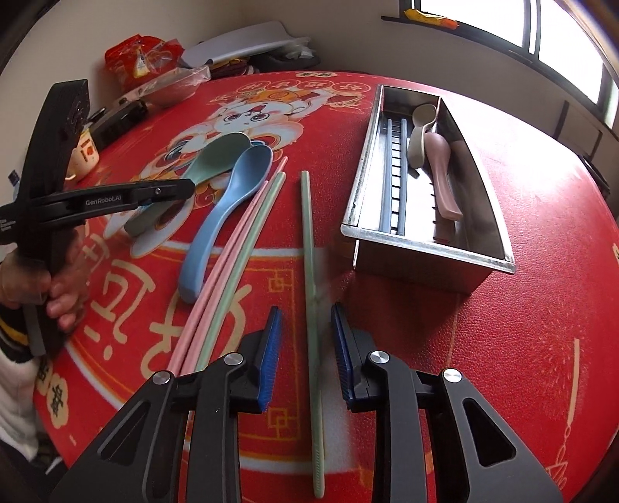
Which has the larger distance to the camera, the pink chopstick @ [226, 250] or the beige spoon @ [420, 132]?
the beige spoon
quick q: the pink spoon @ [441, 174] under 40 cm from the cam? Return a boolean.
true
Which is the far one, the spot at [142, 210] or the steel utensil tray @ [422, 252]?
the spot at [142, 210]
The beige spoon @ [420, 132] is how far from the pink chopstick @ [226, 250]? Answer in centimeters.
around 21.3 cm
